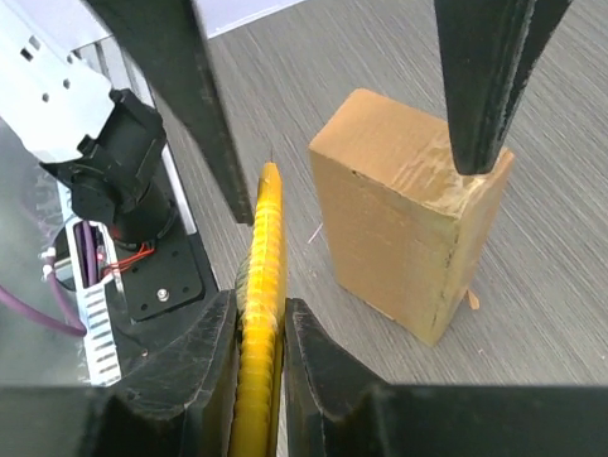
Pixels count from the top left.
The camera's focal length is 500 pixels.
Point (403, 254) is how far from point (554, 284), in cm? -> Around 18.0 cm.
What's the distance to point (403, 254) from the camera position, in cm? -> Around 29.8 cm.
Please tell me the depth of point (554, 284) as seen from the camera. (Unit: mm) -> Around 405 mm.
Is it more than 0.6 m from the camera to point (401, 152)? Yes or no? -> No.
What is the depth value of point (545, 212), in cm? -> Around 43.9 cm.
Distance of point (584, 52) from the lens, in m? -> Around 0.525 m.
